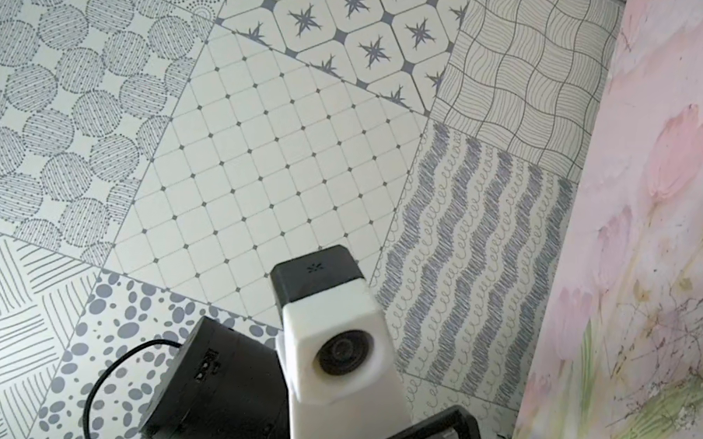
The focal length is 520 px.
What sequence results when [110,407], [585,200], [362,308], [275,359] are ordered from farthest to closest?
[110,407]
[585,200]
[275,359]
[362,308]

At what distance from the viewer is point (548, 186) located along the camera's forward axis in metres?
0.809

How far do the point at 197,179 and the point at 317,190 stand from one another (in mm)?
165

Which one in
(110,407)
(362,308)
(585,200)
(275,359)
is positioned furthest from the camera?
(110,407)

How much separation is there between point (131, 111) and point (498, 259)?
0.565m

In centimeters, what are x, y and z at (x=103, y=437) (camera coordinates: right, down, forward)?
(-30.8, 26.5, 78.6)

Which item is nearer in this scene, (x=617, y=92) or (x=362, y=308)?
(x=362, y=308)

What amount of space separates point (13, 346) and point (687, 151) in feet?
2.799

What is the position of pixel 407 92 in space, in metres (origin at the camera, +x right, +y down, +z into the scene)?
(0.094, -0.188, 0.819)

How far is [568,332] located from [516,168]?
0.898 feet

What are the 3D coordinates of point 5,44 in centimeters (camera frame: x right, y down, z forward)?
(-44.4, -22.0, 81.3)

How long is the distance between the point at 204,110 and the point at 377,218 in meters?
0.284

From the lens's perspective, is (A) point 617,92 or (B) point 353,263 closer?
(B) point 353,263

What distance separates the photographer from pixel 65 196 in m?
0.798

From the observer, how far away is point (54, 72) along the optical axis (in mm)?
811

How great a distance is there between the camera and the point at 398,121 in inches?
32.07

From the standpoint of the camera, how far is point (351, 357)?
19.2cm

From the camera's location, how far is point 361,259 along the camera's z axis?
2.626 ft

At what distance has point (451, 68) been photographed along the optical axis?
2.698 ft

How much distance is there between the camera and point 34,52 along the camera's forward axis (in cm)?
81.3

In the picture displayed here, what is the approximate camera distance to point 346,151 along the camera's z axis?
31.92 inches

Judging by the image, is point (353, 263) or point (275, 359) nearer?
point (353, 263)

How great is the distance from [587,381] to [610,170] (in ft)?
0.904
